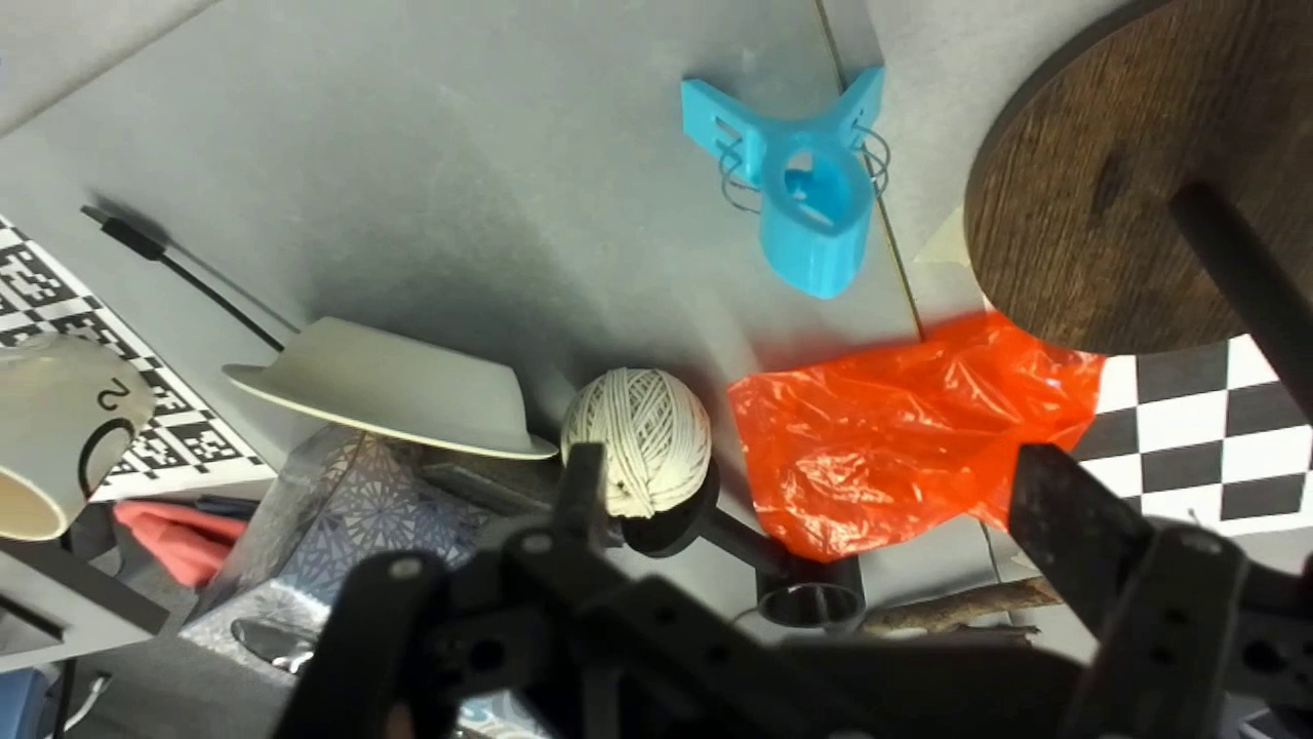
the orange-red plastic bag max extent: 183 mm
